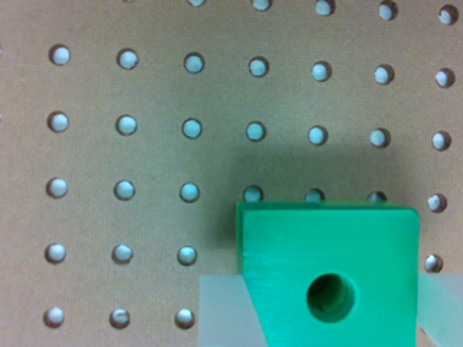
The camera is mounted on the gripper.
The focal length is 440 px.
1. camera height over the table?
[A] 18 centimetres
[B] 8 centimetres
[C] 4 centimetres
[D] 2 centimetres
[A]
